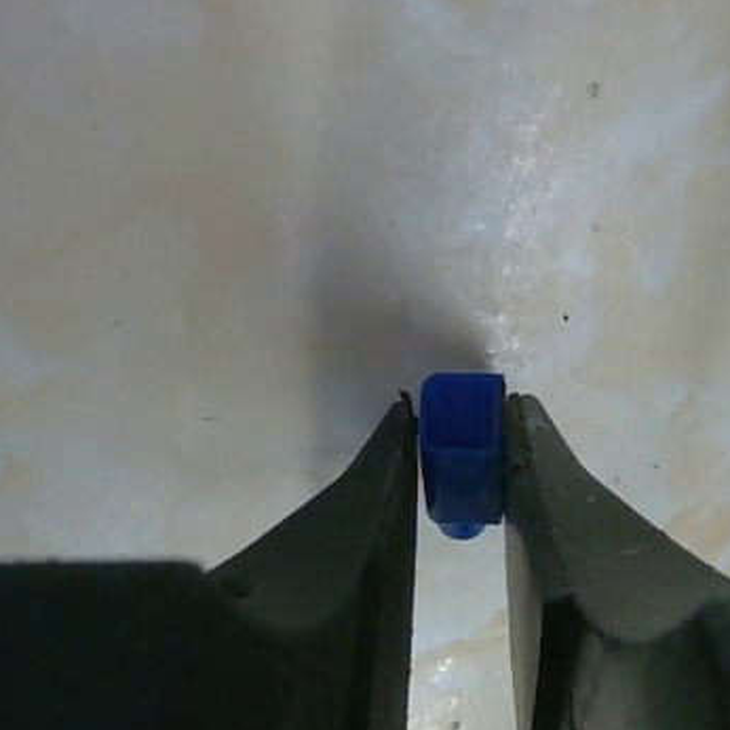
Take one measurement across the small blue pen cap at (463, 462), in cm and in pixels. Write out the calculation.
Actual span ≈ 2.7 cm
Edges: (463, 372), (463, 539)
Span in pixels = 539 − 372 = 167 px
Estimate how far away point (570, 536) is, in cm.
8.8
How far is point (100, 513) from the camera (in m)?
0.141
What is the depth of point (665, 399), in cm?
16.9
